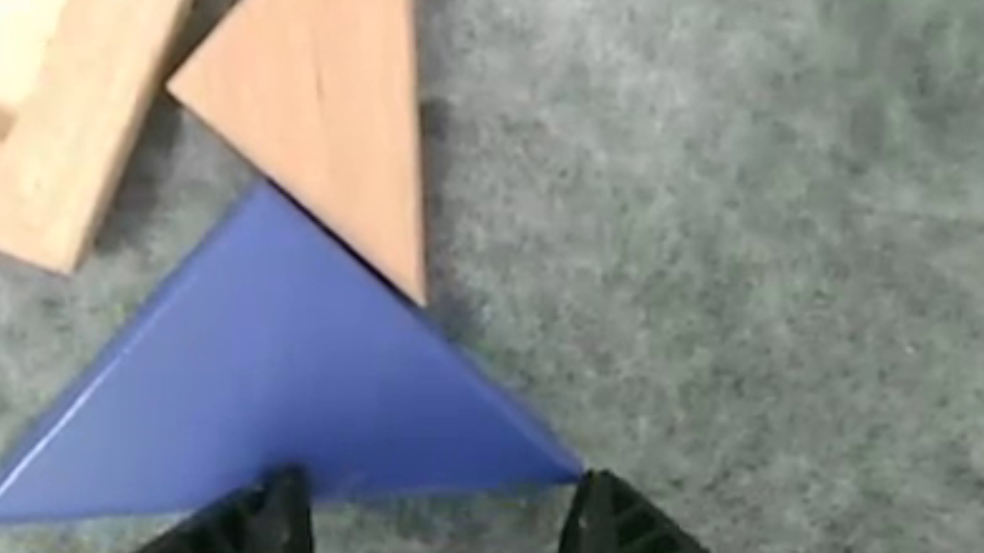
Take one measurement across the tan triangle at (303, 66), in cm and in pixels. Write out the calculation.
True size ≈ 2.3 cm
Edge pixels: (174, 72), (413, 62)
Size in the image = √((413 − 174)² + (72 − 62)²) = 239 px
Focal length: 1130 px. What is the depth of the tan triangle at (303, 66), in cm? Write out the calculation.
Depth = focal length × true size / size in the image = 1130 × 2.3 / 239 = 10.9 cm
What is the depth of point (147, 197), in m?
0.121
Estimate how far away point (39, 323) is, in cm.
12.2
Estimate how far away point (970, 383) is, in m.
0.134
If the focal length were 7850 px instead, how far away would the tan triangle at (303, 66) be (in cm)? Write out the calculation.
Depth = focal length × true size / size in the image = 7850 × 2.3 / 239 = 75.5 cm
